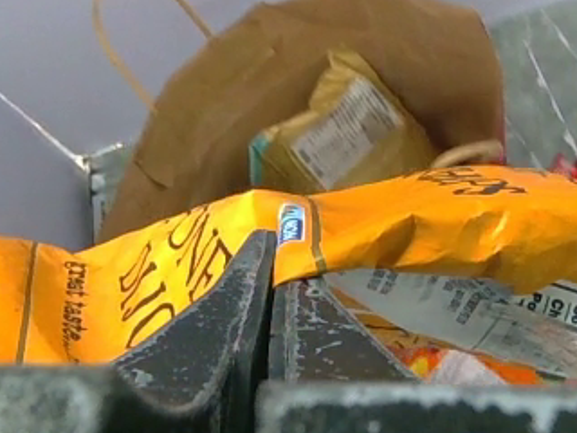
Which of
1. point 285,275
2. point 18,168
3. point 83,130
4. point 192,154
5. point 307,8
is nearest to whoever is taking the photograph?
point 285,275

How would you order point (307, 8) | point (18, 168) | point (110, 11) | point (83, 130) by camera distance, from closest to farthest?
point (307, 8) < point (110, 11) < point (18, 168) < point (83, 130)

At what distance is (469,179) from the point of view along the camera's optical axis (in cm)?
13.8

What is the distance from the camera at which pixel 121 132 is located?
0.84 metres

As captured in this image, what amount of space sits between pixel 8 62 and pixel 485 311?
2.194ft

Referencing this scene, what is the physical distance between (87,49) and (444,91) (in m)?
0.36

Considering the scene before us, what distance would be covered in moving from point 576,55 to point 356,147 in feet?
0.94

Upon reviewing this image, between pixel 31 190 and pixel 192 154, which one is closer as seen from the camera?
pixel 192 154

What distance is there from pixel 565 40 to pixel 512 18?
0.06 m

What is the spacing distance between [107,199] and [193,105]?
299 millimetres

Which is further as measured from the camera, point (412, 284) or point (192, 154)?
point (192, 154)

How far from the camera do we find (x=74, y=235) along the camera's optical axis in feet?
2.66

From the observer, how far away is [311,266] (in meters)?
0.12

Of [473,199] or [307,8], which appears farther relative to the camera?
[307,8]

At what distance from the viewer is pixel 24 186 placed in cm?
73.3

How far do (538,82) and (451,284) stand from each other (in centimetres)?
65.1

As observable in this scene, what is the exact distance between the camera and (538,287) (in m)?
0.13

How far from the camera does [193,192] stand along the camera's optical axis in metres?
0.59

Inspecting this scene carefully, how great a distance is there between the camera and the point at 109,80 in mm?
750

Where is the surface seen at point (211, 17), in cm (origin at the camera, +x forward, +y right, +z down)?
(69.4, -7.6, -19.9)

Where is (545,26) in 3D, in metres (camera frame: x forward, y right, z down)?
(0.746, 0.280, -0.207)

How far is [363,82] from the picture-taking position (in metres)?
0.60

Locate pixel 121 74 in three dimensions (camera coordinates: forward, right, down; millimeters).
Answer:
(746, -177, -151)
